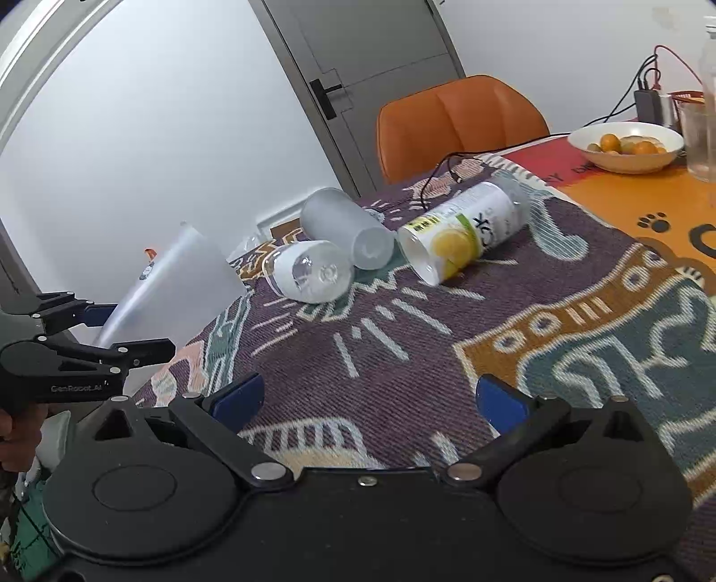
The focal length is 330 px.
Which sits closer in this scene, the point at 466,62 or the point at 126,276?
the point at 466,62

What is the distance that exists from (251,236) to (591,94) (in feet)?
5.62

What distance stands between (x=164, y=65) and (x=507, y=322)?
208.6 cm

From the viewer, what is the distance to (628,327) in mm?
176

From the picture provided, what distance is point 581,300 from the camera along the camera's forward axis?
8.59 inches

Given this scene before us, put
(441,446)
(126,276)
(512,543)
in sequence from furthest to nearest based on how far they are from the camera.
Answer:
(126,276) → (441,446) → (512,543)

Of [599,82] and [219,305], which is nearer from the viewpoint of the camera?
[219,305]

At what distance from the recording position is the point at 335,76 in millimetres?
1459

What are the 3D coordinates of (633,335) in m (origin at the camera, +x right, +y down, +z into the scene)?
(0.177, 0.025, 0.170)

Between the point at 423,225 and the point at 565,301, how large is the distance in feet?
0.45

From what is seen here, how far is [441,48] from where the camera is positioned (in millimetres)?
1404

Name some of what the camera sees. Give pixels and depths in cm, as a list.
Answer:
- bench (448, 358): 23.6 cm
- lemon-label cup (466, 228): 28.0 cm

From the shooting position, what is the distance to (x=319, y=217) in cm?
42.9

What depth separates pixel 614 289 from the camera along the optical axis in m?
0.20

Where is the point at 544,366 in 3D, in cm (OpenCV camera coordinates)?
(11.4, 4.4, 19.0)

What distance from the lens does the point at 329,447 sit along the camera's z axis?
0.22m

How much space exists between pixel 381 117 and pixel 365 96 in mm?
939

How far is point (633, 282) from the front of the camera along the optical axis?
0.19m
